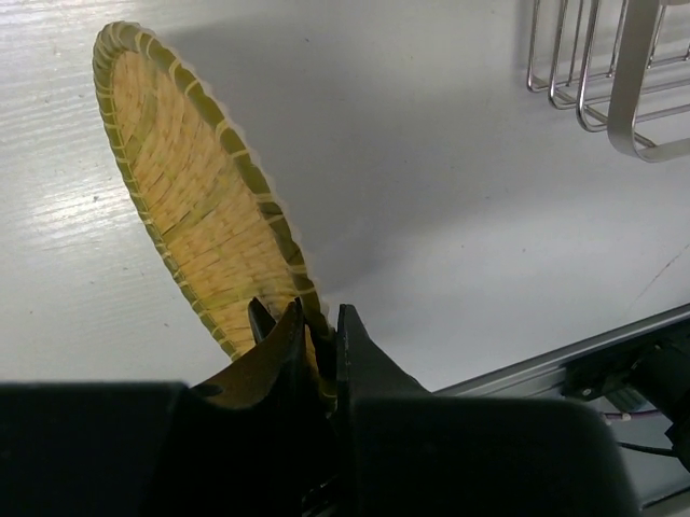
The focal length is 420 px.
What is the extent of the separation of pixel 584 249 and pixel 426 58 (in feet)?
0.757

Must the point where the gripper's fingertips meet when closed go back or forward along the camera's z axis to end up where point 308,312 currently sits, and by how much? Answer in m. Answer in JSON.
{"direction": "back", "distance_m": 0.018}

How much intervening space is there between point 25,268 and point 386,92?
0.789 ft

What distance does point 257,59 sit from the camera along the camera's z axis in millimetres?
227

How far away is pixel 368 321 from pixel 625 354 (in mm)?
459

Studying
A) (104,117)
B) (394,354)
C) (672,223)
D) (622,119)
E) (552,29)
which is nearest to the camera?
(394,354)

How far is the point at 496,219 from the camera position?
0.326 m

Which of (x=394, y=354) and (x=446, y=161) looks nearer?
(x=394, y=354)

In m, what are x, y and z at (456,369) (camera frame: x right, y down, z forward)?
(0.109, 0.105, 0.405)

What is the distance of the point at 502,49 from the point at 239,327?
22.9 centimetres

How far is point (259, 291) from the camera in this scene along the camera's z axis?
0.625 feet

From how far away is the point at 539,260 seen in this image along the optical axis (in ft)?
1.185

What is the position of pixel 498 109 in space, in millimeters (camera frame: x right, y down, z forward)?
(103, -101, 280)

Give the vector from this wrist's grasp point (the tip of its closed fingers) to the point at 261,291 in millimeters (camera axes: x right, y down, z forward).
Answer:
(-31, -4, 40)

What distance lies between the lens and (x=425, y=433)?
0.039m

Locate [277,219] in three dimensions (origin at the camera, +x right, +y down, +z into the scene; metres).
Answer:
(-0.019, -0.012, 0.122)

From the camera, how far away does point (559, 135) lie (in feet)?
0.994

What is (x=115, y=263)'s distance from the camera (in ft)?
0.858

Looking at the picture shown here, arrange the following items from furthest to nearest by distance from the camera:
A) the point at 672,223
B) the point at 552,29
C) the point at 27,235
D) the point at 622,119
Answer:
the point at 672,223 → the point at 552,29 → the point at 27,235 → the point at 622,119

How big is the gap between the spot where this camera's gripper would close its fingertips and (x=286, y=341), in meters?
0.041

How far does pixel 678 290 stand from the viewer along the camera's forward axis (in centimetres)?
44.0

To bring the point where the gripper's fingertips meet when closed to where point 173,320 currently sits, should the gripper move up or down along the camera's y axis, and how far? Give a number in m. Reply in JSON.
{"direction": "down", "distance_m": 0.024}

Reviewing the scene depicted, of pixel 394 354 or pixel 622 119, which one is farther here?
pixel 622 119

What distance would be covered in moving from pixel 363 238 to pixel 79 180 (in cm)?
17.8

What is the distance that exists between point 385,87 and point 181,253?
0.152 meters

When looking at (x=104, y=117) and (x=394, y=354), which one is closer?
(x=394, y=354)

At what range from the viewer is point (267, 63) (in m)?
0.229
